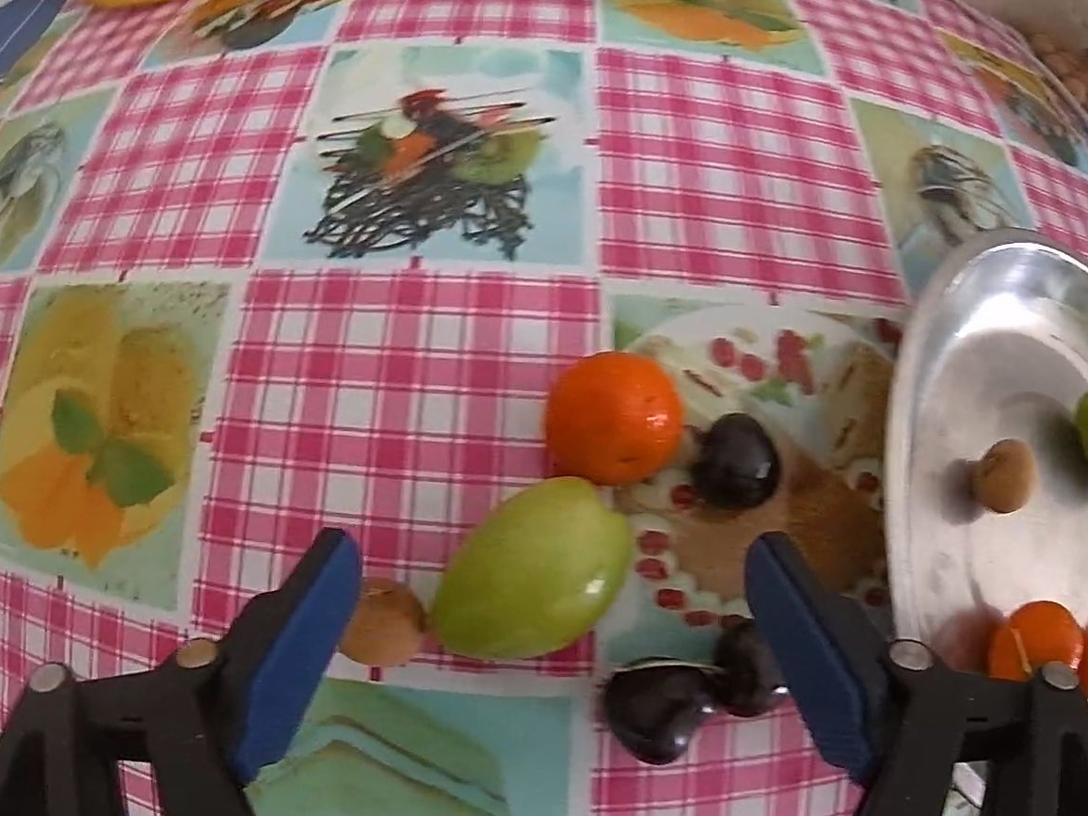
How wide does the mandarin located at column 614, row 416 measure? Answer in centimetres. Just about 3.7 centimetres.
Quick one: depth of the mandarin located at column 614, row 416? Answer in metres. Around 0.141 metres.
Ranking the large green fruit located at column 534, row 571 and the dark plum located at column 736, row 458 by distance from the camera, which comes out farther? The dark plum is more distant.
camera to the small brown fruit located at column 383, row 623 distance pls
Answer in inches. 5.1 inches from the camera.
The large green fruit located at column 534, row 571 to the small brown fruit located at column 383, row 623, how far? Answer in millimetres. The distance is about 41 millimetres.
